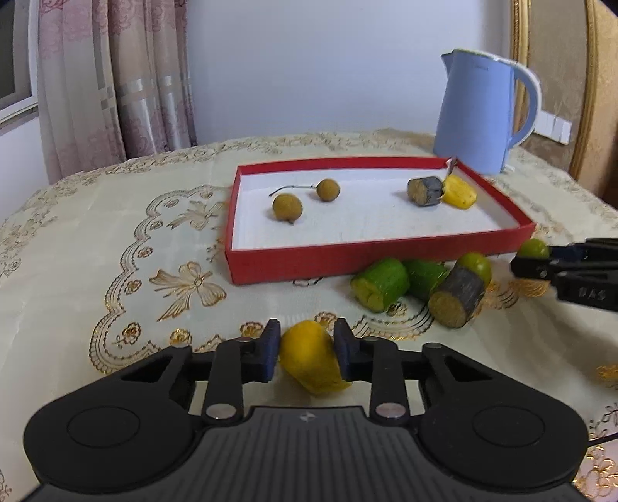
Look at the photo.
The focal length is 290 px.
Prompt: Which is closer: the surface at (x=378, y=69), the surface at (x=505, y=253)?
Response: the surface at (x=505, y=253)

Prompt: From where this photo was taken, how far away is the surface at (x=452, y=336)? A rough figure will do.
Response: 187 mm

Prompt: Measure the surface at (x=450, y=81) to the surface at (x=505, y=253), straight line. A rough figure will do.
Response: 362 mm

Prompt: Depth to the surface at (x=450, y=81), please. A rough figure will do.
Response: 417 mm

